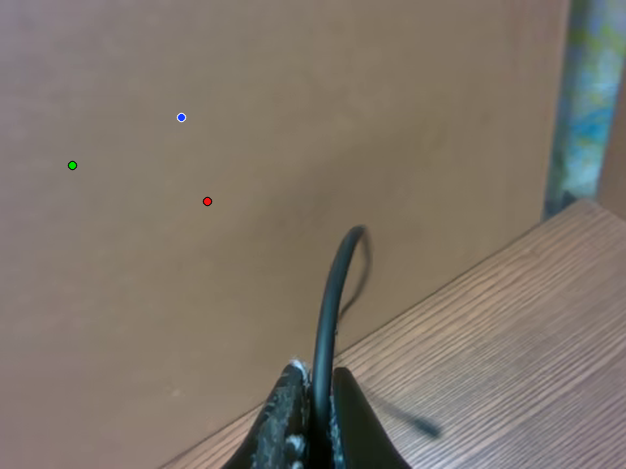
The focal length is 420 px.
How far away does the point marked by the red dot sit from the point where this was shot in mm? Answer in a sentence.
The point marked by the red dot has a depth from the camera of 313 mm.
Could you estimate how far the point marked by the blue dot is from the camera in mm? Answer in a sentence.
The distance from the camera to the point marked by the blue dot is 268 mm.
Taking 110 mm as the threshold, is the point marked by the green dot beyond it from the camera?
yes
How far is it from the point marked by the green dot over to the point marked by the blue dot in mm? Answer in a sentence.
The point marked by the green dot and the point marked by the blue dot are 71 mm apart.
